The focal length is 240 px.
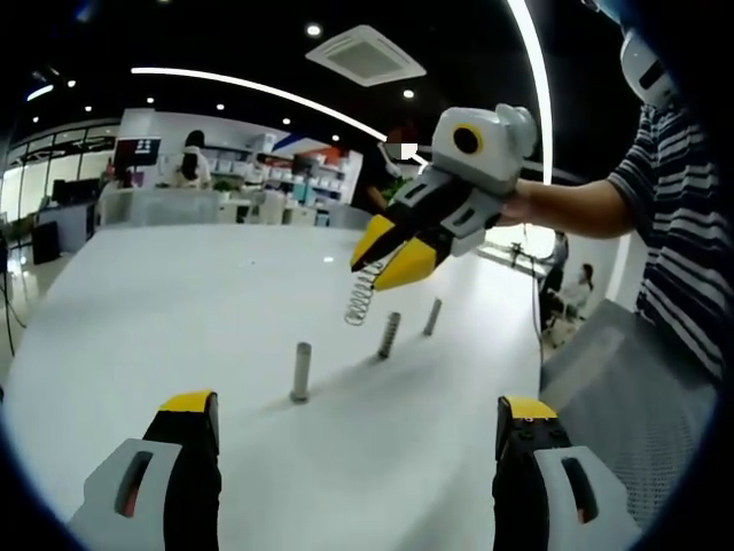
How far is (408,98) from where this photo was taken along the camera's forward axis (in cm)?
304.9

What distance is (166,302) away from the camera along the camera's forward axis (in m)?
0.271

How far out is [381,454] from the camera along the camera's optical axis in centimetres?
15.5

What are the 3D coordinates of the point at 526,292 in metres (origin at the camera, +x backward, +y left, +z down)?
(-0.912, -0.740, 0.033)

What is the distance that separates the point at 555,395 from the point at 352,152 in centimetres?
612.3

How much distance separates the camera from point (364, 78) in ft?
7.131

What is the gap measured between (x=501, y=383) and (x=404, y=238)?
0.240 m

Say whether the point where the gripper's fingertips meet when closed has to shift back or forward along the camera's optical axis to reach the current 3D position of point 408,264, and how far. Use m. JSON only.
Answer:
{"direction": "forward", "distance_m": 0.048}

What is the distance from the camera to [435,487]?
127mm

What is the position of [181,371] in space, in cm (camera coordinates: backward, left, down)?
(-17.5, 17.4, 8.3)

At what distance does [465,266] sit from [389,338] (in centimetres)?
98.3

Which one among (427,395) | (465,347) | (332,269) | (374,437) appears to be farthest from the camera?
(332,269)

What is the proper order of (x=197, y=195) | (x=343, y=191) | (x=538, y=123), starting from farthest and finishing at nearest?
(x=343, y=191), (x=538, y=123), (x=197, y=195)

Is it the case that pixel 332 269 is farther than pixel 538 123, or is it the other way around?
pixel 538 123

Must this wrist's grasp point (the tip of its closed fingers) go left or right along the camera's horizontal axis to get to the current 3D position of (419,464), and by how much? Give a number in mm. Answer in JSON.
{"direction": "right", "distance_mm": 41}

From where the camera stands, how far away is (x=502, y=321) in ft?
1.598

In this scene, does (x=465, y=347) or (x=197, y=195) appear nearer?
(x=465, y=347)

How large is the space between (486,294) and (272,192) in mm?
2613

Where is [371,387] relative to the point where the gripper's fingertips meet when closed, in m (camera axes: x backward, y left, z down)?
(-0.116, -0.005, 0.046)

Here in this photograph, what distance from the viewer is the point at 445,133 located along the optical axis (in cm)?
16.4

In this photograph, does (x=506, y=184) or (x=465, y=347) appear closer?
(x=506, y=184)

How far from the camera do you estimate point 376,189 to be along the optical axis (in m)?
1.475

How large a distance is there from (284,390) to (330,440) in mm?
65

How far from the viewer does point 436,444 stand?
169 mm

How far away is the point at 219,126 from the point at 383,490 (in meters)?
5.486

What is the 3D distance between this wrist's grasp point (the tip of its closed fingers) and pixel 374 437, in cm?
8.7

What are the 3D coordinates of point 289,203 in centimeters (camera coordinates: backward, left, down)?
(-311.9, 100.5, -111.8)
